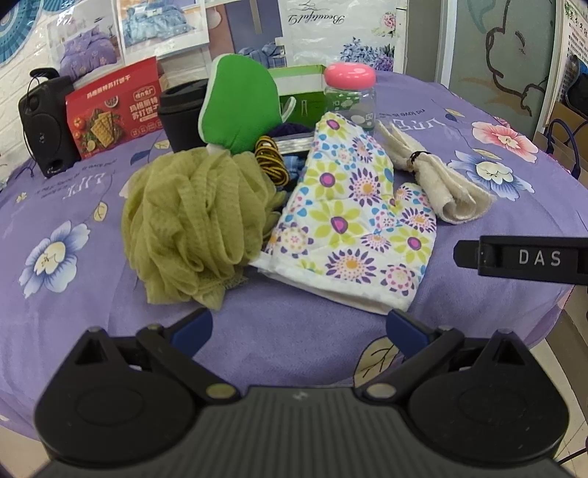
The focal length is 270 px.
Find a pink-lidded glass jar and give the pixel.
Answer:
[351,92]

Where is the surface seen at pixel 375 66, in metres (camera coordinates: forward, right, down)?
(0.608, 0.195, -0.480)

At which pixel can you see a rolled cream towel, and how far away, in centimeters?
(437, 177), 23.8 centimeters

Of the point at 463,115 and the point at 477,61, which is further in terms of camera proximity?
the point at 477,61

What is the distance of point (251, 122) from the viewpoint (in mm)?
282

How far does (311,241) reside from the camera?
196mm

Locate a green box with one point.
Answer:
(298, 96)

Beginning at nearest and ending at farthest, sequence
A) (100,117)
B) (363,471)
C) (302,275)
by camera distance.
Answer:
(363,471), (302,275), (100,117)

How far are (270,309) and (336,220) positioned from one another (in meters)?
0.09

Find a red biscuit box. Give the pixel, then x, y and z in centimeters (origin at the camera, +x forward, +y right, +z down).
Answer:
(114, 110), at (41.7, -39.0, -27.6)

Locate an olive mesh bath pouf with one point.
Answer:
[195, 224]

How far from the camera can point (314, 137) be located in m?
0.24

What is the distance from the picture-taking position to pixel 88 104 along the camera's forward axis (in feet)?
1.25

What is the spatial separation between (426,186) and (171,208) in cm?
22.7

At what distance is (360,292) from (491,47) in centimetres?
105.3

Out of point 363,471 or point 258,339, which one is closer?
point 363,471

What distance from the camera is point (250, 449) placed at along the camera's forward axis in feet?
0.13

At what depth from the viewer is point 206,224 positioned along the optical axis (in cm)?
15.8

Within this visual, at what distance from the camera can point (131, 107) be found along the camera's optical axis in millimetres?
430

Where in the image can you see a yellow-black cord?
(270, 160)

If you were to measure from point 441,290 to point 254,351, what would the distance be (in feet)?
0.49

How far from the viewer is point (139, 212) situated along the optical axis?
6.17 inches

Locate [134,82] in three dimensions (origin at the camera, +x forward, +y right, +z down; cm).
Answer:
(40.4, -34.0, -32.7)
